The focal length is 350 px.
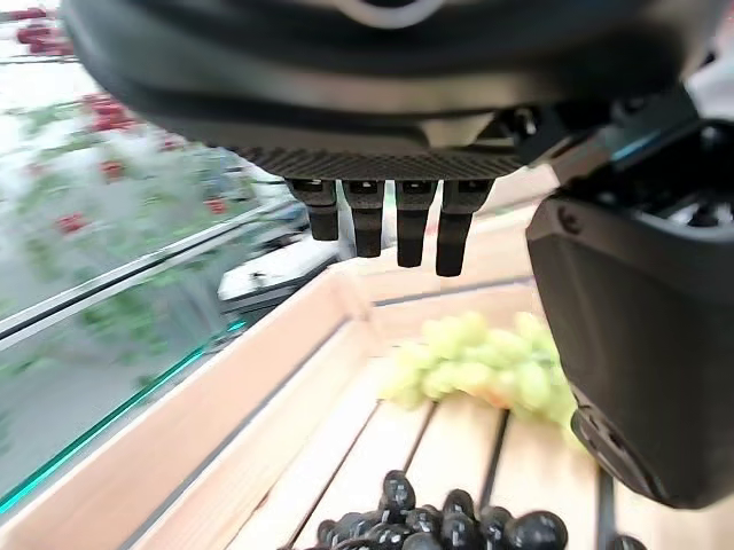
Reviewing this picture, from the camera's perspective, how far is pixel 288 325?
39.5 centimetres

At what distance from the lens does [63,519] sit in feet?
0.74

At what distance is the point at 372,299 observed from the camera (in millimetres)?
461

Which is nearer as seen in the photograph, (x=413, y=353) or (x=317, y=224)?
(x=317, y=224)

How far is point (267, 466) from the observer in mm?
326

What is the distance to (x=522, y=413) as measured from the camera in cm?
25.6

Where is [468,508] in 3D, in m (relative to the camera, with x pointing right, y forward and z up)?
(0.048, 0.200, -0.127)

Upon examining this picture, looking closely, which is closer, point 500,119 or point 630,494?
point 500,119

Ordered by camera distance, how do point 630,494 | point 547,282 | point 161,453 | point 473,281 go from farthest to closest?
point 473,281
point 161,453
point 630,494
point 547,282

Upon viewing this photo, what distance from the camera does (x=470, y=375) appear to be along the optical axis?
0.941 feet

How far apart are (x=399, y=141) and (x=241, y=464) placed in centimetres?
34.4

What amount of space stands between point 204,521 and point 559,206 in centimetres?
35.3

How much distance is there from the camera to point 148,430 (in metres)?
0.29

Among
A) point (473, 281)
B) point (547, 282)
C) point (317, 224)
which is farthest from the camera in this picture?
point (473, 281)

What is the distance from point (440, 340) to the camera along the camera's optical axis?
1.053 ft

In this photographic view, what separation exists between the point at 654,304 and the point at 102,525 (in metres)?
0.35

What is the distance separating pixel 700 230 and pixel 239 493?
361 millimetres

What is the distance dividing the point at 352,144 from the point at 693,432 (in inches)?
3.61

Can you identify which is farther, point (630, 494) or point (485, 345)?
point (485, 345)

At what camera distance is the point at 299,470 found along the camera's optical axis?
31.6cm

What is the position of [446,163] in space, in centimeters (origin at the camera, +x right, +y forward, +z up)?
(1.3, 7.1, 2.5)

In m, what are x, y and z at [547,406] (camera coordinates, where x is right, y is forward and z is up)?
(0.113, 0.241, -0.083)

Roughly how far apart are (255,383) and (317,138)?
340mm
